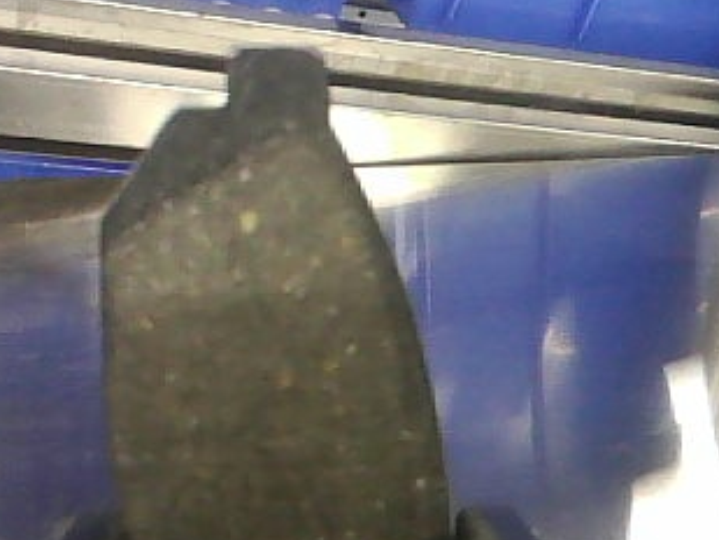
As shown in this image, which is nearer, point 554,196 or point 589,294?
point 589,294

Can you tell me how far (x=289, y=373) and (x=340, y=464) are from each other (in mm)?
10

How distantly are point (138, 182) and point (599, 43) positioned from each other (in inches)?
29.24

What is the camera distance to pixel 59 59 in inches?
24.82

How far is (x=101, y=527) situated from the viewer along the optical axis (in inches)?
4.25

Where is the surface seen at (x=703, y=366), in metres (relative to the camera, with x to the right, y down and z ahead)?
(0.165, 0.047, 0.563)

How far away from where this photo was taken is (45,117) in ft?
2.067

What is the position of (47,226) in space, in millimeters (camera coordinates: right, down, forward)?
(-161, -22, 586)

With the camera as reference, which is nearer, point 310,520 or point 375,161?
point 310,520

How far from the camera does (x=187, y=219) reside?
0.109 meters

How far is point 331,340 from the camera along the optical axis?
0.357 feet

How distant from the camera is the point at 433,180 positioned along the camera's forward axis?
686 millimetres

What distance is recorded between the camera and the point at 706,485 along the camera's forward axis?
490 mm

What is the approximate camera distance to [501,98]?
2.491 ft

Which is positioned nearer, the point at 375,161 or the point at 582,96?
the point at 375,161

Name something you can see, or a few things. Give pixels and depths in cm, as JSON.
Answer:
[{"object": "shiny steel table", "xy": [627, 396], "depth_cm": 53.4}]
